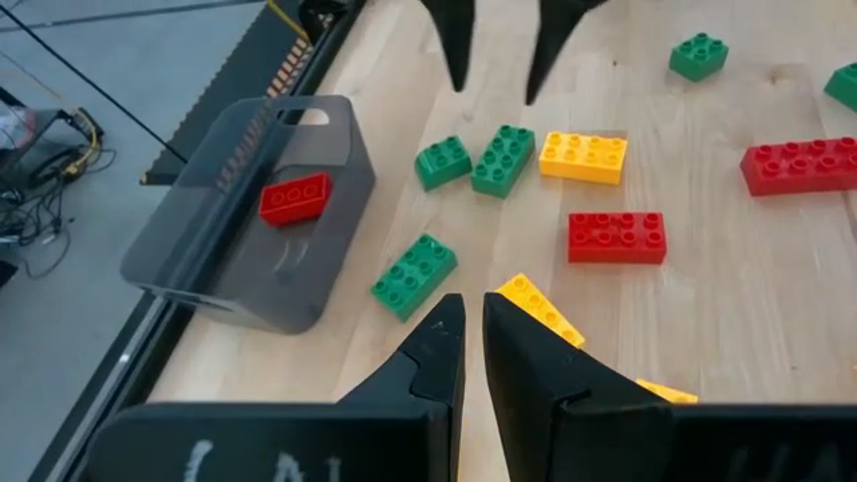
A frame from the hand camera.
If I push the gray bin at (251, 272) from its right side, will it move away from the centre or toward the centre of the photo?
away from the centre
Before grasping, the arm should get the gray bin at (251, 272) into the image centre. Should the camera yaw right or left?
left
